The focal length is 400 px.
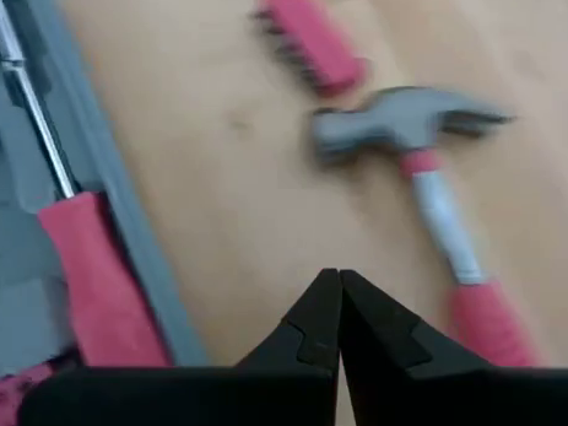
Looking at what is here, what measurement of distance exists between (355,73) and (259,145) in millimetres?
49

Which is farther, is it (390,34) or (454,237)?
(390,34)

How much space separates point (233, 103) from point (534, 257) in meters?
0.134

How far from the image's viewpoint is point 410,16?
0.181 meters

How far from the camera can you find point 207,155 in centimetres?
15.3

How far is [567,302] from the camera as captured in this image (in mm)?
147

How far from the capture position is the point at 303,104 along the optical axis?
0.163m

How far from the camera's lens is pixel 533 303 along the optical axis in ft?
0.479

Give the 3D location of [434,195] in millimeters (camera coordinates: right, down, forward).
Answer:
(55, -6, 142)

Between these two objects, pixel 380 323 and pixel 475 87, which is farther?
pixel 475 87

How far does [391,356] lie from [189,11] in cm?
16.6

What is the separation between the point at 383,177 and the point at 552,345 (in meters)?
0.088

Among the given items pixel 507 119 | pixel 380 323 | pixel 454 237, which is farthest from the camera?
pixel 507 119

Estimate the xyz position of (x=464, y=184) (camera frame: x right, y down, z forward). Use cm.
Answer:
(7.3, -1.1, 15.8)

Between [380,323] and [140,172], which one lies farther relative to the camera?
[140,172]

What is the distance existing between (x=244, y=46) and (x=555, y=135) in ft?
0.460

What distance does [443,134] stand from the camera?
0.538 ft

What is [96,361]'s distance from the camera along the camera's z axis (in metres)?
0.102

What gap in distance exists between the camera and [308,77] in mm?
166

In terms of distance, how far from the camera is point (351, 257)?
14.6 cm

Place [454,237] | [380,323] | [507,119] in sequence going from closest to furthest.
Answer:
[380,323] < [454,237] < [507,119]

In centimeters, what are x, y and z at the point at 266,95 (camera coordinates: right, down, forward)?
(-0.7, -4.8, 16.3)

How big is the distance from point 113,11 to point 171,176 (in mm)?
79
